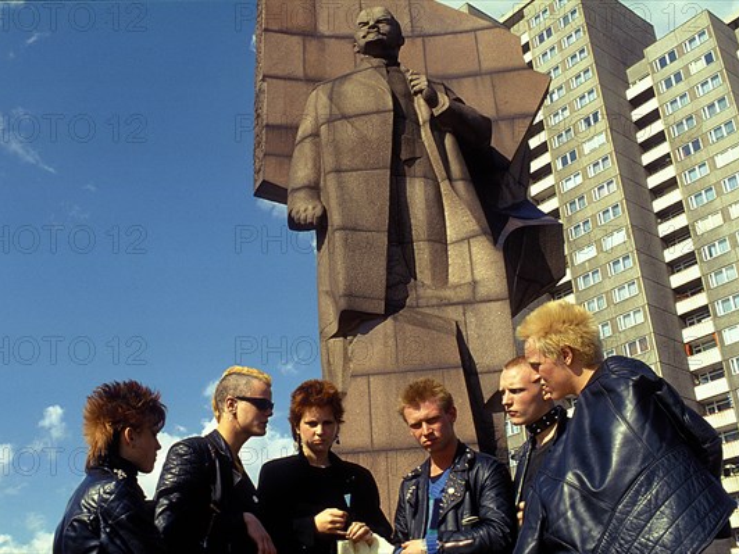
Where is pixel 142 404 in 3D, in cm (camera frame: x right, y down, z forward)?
(-94, 53, 349)

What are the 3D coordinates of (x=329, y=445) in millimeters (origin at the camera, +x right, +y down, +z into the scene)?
(-198, 843, 4239)

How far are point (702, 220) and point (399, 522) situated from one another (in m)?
55.7

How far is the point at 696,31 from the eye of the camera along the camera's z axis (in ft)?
197

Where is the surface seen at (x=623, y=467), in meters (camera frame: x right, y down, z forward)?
(0.79, 0.59, 2.63)

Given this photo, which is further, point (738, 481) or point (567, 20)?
point (567, 20)

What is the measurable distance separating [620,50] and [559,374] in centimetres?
6627

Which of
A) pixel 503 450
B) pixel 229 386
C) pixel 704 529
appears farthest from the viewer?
pixel 503 450

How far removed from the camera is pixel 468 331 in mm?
7948

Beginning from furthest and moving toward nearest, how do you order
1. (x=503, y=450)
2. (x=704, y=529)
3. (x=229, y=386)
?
(x=503, y=450)
(x=229, y=386)
(x=704, y=529)

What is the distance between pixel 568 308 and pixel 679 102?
6125cm

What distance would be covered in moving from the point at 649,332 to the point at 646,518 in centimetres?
5209

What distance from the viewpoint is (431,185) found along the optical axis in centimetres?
868

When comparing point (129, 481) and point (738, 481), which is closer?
point (129, 481)

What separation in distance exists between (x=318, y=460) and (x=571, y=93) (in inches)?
2438

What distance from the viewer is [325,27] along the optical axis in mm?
10446

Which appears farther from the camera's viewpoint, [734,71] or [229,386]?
[734,71]

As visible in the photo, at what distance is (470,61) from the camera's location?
10.4m

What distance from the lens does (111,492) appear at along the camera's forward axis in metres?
3.19

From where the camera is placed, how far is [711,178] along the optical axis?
5556 centimetres

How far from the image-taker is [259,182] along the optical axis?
9.61 metres

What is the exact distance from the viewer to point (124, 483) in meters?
3.25

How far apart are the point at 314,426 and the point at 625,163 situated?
191ft
